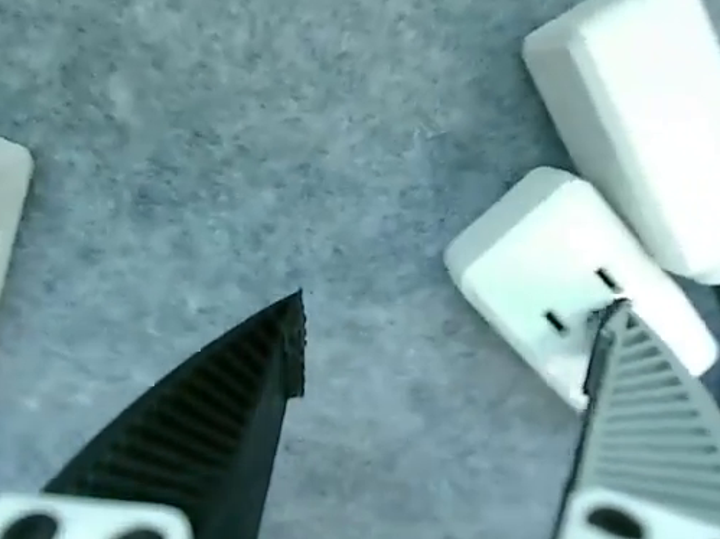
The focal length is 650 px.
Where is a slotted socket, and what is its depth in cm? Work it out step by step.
Position in the image: (541, 274)
Edges: (518, 355), (642, 250)
Span in the image = √((642 − 518)² + (355 − 250)²) = 162 px
Physical span ≈ 3.1 cm
Distance from the camera = focal length × physical span ÷ span in the image = 650 × 3.1 ÷ 162 = 12.4 cm
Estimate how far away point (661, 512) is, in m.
0.075
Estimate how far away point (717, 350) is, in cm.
14.0
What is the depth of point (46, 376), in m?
0.145
